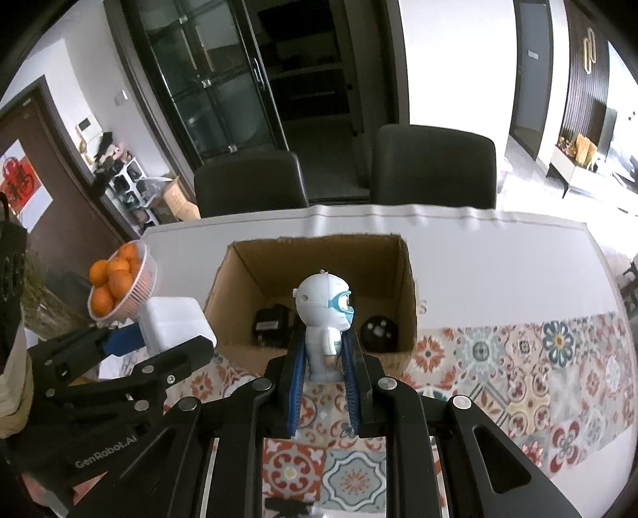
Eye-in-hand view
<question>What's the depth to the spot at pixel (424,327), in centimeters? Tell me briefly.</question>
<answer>Approximately 36.4cm.</answer>
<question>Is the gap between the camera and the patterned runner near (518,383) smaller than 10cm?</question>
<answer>no</answer>
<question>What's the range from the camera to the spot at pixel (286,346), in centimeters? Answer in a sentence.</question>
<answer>The camera is 36.6cm from the spot at pixel (286,346).</answer>
